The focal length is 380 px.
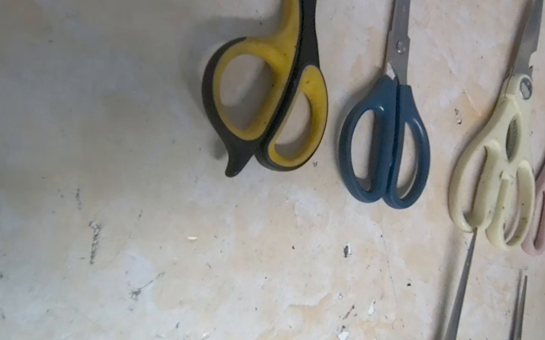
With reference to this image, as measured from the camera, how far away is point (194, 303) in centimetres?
18.0

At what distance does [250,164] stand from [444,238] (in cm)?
14.8

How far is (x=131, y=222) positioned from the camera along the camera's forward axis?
16.9cm

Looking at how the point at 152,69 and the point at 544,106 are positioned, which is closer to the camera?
the point at 152,69

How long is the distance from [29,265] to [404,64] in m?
0.212

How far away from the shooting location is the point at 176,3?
0.588ft

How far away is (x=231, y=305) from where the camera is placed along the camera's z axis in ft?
0.614

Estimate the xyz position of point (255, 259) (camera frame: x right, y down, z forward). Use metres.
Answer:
(-0.008, 0.043, 0.193)

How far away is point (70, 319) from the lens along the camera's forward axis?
159 mm

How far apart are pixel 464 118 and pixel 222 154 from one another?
0.176 meters

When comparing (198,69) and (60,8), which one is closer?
(60,8)

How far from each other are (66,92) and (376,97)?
153 mm

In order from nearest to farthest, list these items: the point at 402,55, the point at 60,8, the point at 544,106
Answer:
1. the point at 60,8
2. the point at 402,55
3. the point at 544,106

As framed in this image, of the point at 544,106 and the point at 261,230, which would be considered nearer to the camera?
the point at 261,230

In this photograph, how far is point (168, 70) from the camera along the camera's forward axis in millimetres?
177

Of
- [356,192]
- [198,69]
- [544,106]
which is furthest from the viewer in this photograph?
[544,106]

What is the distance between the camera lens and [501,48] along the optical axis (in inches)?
10.96

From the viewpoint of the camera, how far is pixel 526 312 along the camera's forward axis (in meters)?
0.290

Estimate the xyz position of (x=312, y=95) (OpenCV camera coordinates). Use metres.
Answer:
(0.021, -0.036, 0.201)

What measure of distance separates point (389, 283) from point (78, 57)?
0.198m

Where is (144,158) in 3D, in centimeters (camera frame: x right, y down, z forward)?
(-5.6, -0.4, 17.2)

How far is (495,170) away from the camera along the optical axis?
0.843 feet

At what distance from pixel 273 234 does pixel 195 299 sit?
0.048m
